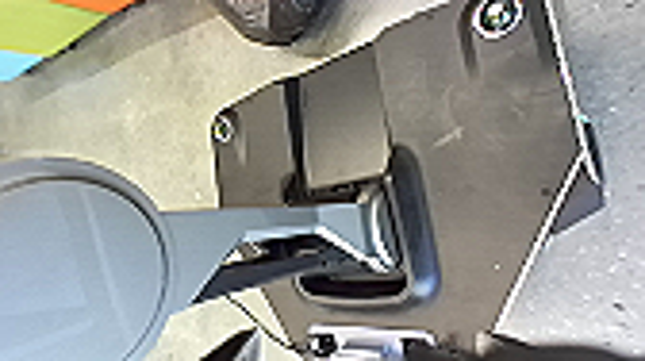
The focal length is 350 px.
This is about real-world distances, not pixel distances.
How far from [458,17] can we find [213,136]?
531mm

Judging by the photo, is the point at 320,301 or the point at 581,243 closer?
the point at 320,301

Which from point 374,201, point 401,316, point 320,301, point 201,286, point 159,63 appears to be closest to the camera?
point 201,286

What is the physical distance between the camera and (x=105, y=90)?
1.530 metres

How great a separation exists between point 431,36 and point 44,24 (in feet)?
4.791

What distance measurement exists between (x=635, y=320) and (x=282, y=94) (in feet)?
2.462

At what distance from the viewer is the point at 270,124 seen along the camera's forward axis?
2.225 ft

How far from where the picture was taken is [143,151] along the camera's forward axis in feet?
4.636

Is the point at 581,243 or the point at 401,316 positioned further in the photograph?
the point at 581,243

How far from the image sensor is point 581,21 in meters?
0.599

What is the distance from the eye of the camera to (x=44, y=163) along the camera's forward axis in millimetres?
190

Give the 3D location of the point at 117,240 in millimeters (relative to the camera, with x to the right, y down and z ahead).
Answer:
(-123, 35, 208)

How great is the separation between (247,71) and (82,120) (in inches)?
44.93

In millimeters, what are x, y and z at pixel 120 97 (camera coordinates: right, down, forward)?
(-854, -354, 1469)

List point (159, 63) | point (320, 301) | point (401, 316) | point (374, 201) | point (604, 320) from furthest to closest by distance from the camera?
point (159, 63), point (604, 320), point (320, 301), point (401, 316), point (374, 201)

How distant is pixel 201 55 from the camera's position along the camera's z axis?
3.781ft

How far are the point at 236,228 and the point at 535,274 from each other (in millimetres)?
649

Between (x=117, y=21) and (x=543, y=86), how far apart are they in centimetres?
158.8

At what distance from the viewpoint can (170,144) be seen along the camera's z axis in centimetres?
130.5

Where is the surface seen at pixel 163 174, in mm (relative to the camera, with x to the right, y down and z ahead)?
(-622, -25, 1357)

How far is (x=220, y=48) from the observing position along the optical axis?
1097 millimetres

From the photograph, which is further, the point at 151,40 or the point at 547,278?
the point at 151,40

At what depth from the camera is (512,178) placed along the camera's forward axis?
1.422 feet
